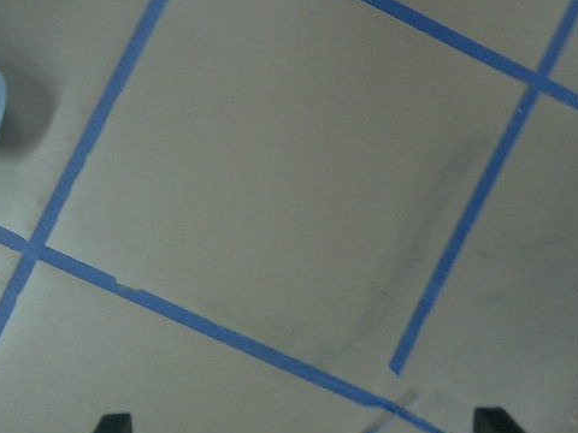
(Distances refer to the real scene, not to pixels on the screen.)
est. distance pixel [425, 271] to pixel [34, 212]: 25 cm
point-to-point distance pixel [530, 261]–pixel [122, 73]: 29 cm
sensor-to-pixel [122, 73] distance: 35 cm
pixel [147, 277]–pixel [307, 52] distance: 18 cm
camera-to-pixel [147, 277] distance: 35 cm
lens-to-pixel [410, 202] distance: 37 cm
pixel [34, 212] depth (from camera): 34 cm
